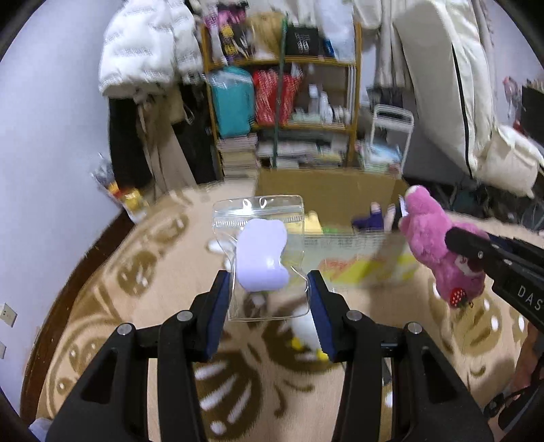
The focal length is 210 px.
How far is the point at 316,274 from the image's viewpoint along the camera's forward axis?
0.111 m

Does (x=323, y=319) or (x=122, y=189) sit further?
(x=122, y=189)

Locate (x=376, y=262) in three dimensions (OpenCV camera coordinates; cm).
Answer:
(13.2, 5.0, 23.1)

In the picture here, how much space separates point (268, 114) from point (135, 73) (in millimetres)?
606

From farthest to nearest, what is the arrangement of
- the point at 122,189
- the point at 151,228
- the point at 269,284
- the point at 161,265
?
1. the point at 122,189
2. the point at 151,228
3. the point at 161,265
4. the point at 269,284

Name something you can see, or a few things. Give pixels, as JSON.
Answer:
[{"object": "strawberry tag", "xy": [456, 298]}]

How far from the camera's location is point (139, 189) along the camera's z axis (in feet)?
2.941

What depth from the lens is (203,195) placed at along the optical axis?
486 millimetres

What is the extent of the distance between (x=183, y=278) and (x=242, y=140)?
80.2cm

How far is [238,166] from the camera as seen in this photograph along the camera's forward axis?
104.6 cm

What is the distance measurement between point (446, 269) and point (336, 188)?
0.757 feet

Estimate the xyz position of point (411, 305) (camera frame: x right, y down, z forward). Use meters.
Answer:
(0.213, 0.125, 0.242)

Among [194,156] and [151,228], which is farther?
[194,156]

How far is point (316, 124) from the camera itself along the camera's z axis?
0.892 meters

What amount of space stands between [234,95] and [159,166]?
1.689ft

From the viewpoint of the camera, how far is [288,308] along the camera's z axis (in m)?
0.259

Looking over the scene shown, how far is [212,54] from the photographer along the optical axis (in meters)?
0.701

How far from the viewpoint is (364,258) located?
0.227 metres
